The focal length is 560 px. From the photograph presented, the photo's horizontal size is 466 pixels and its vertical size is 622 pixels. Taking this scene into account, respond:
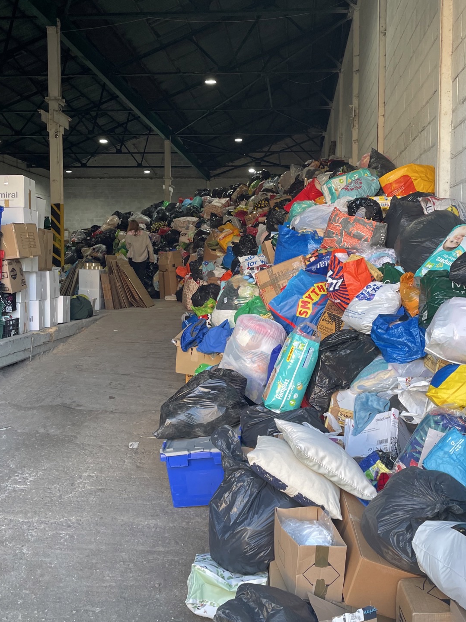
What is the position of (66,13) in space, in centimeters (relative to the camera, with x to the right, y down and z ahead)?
(-256, -457, 839)

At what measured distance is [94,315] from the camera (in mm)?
8147

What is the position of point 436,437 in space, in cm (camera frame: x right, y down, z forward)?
(77, 48, 211)

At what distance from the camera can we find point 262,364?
3452 millimetres

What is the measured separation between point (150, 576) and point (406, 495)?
1.12 m

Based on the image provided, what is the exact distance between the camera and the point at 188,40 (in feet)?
34.4

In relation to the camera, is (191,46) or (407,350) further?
(191,46)

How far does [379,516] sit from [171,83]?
42.6 feet

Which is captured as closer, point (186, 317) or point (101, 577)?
point (101, 577)

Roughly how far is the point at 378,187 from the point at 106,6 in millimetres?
6569

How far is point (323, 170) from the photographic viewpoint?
23.7ft

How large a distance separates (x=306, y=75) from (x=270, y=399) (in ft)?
40.3

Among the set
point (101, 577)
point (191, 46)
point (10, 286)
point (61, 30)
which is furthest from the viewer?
point (191, 46)

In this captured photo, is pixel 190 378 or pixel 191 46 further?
pixel 191 46

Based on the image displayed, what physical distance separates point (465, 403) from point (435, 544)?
788mm

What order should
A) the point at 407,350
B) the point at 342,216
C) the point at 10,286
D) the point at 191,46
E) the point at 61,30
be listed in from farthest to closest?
the point at 191,46
the point at 61,30
the point at 10,286
the point at 342,216
the point at 407,350

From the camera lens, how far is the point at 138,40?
10.3 m

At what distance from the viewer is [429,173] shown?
4.13 metres

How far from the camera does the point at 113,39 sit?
10.1 metres

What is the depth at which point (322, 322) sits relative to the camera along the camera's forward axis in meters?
3.49

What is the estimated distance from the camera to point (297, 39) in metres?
11.3

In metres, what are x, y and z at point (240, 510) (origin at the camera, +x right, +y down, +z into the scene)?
(0.03, 0.74, 2.10)

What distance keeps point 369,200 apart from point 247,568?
2907 millimetres
